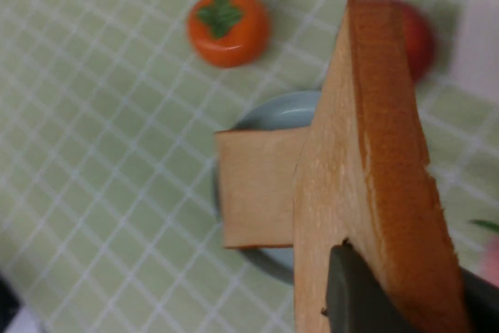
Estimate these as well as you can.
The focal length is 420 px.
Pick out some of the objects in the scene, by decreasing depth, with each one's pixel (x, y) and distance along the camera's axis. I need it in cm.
1. orange tomato: [225, 33], 42.9 cm
2. blue plate: [296, 109], 42.4 cm
3. orange tomato: [420, 43], 33.7 cm

